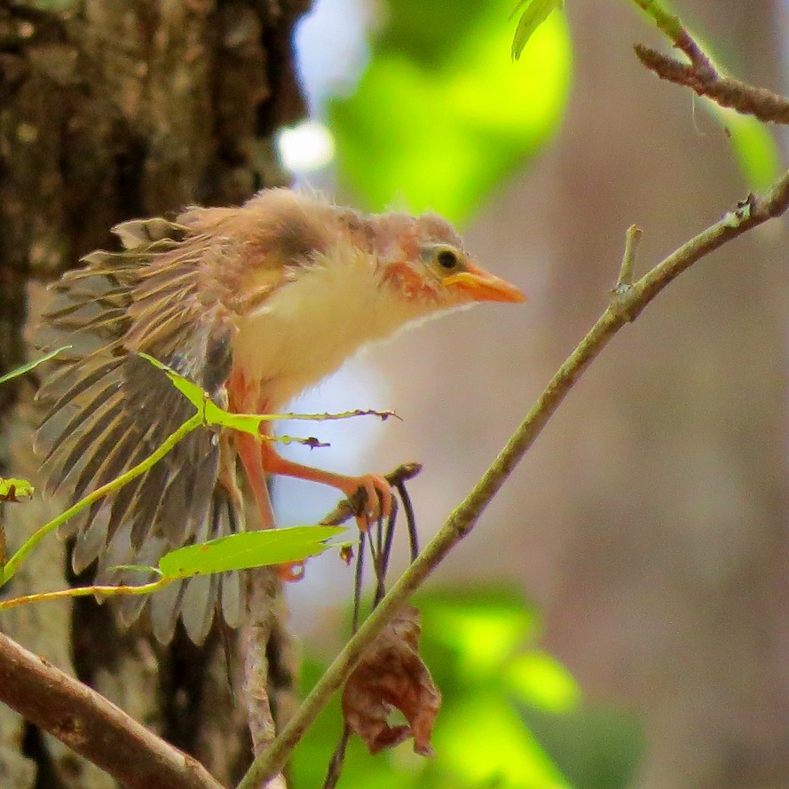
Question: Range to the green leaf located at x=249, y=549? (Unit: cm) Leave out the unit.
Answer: 35.4

